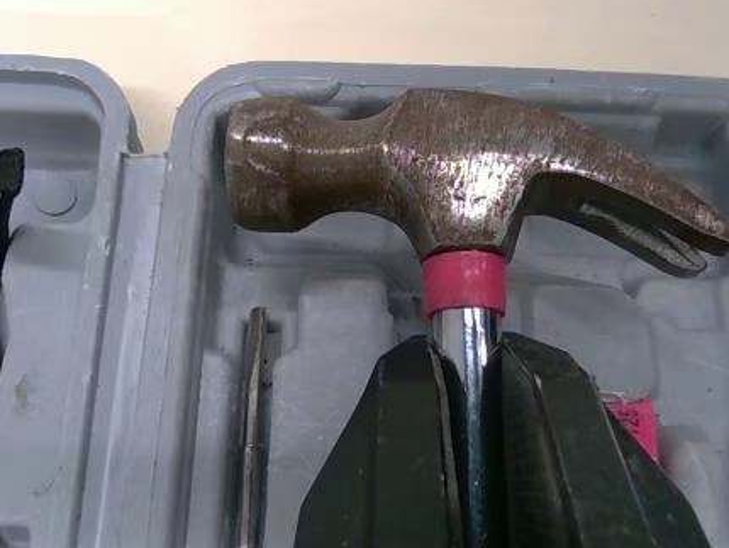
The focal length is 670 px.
proximity winner pixel (484, 382) vs pixel (443, 26): Pixel (484, 382)
pixel (273, 77) depth from viewpoint: 12.9 cm
pixel (322, 538) depth (from camera): 6.2 cm
pixel (533, 11) depth (from camera): 16.0 cm
